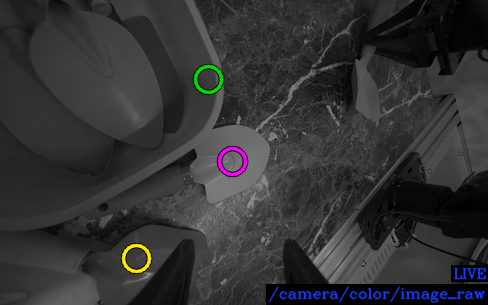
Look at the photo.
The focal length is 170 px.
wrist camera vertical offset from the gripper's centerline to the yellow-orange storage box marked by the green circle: Up by 0.075 m.
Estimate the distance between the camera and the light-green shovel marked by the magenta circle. 0.186 m.
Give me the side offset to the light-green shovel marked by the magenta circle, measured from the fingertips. Left by 0.006 m.
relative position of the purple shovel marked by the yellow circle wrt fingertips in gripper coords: Left by 0.085 m, down by 0.052 m, forward by 0.028 m.
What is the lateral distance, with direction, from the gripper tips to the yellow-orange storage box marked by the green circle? Left by 0.024 m.
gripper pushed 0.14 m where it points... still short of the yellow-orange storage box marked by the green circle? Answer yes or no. No.
